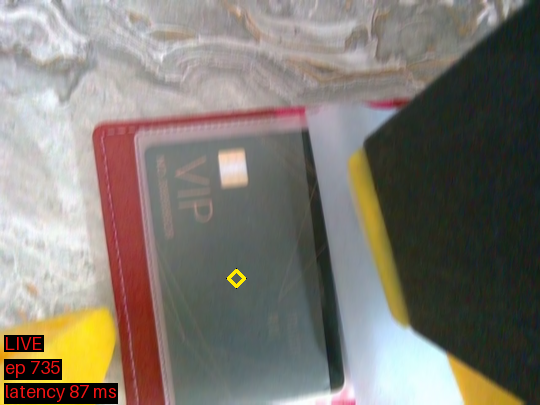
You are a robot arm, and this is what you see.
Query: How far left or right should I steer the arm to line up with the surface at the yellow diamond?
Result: 14 mm left
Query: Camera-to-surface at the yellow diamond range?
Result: 108 mm
